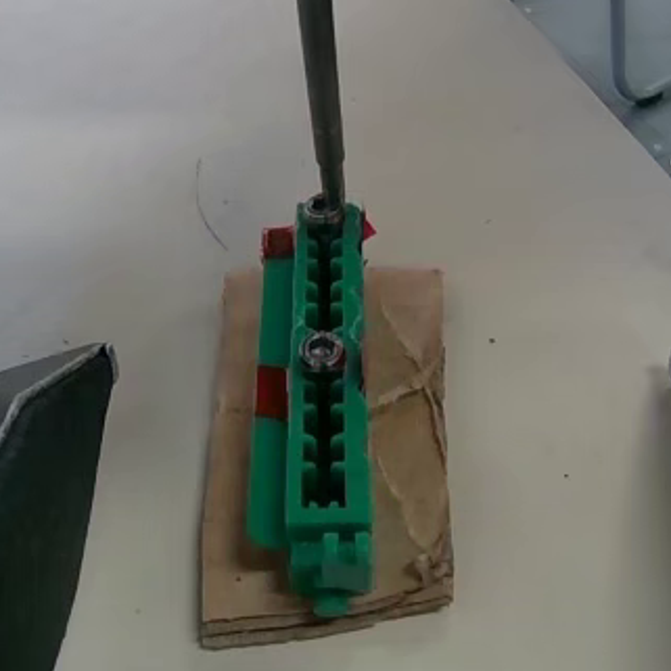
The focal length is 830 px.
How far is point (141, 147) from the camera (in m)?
0.141
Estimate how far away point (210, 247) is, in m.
0.125
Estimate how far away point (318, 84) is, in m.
0.091
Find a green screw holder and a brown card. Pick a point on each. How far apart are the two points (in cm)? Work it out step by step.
Green screw holder: at (310, 490), depth ≈ 8.9 cm
Brown card: at (249, 609), depth ≈ 8.8 cm
Gap in the image plane ≈ 1.4 cm
Depth gap = 8.9 − 8.8 = 0.1 cm
Straight-line distance = √(gap in the image plane² + depth gap²) = √(1.4² + 0.1²) = 1.4 cm
